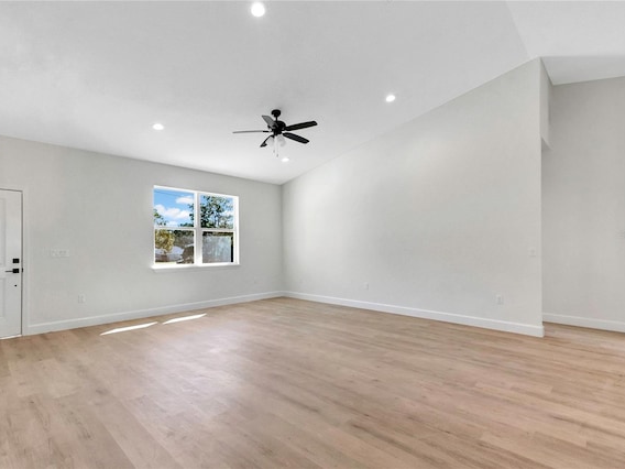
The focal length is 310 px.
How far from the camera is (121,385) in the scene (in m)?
2.91

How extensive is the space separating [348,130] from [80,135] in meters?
4.32

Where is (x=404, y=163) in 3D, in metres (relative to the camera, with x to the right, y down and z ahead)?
(1.72, -1.33, 5.91)

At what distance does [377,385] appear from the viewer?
9.54ft

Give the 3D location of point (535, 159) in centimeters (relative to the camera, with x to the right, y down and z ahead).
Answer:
(318, -108, 453)

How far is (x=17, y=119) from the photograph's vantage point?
408cm

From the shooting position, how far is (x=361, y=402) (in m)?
2.60

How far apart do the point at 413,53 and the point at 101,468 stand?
16.0ft

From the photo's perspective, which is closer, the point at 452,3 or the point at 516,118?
the point at 452,3

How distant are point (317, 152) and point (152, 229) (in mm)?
3593

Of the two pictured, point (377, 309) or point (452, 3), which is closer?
point (452, 3)

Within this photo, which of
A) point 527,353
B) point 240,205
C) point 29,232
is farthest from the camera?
point 240,205

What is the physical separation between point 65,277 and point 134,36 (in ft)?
12.7

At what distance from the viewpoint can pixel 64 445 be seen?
203 cm

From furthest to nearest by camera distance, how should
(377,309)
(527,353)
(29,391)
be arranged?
(377,309) > (527,353) > (29,391)

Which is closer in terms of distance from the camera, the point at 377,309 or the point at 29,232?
the point at 29,232

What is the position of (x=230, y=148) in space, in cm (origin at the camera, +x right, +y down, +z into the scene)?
(-150, -158, 571)

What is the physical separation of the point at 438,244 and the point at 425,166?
1.42 m

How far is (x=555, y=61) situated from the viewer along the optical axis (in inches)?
179

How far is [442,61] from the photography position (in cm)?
420

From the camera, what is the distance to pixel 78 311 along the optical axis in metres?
5.01

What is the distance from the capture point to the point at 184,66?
353 centimetres

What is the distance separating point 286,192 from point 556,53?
571 centimetres
